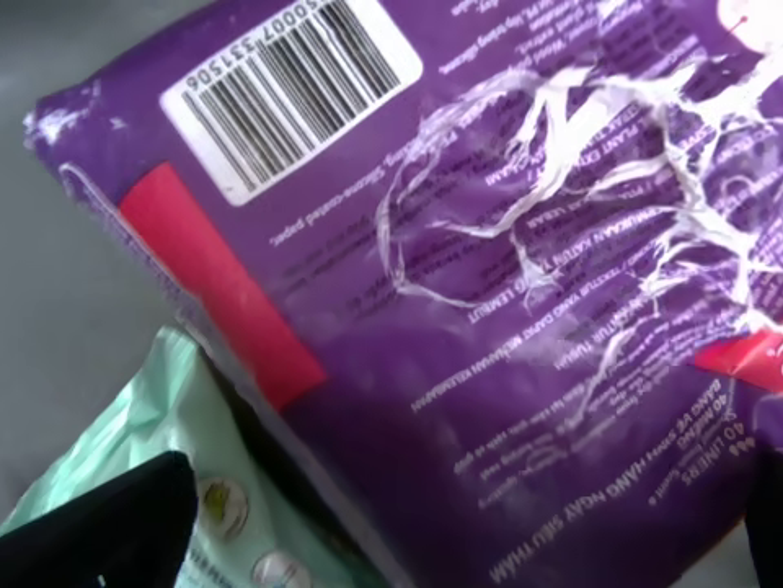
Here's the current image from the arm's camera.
Where is the green pouch located at (x=258, y=546) vertically relative to where my hand is pointing, in the wrist camera image?
0.012 m down
how far left or right do the fingers have to go to be in line with the green pouch located at (x=258, y=546)
[a] 0.037 m to the right [b] 0.037 m to the left
[b] 0.037 m to the left
Find the gripper-frame vertical offset from the pointing axis to the white barcode located at (x=302, y=79).
[a] 0.067 m up [b] 0.067 m down
[a] 0.067 m up
